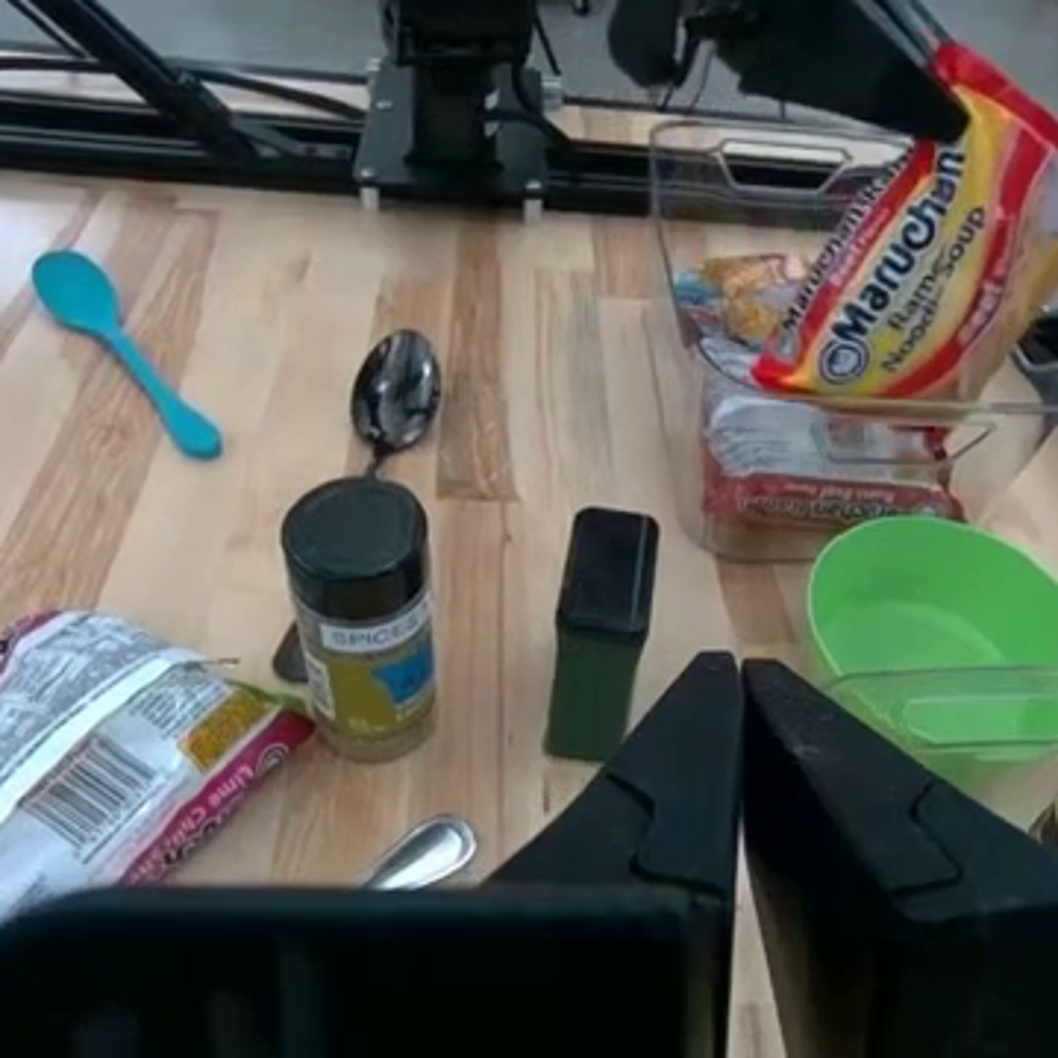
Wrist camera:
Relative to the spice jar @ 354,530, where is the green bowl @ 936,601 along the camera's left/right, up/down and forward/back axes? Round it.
right: 0.22m, down: 0.03m and forward: 0.15m
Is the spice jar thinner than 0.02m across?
no
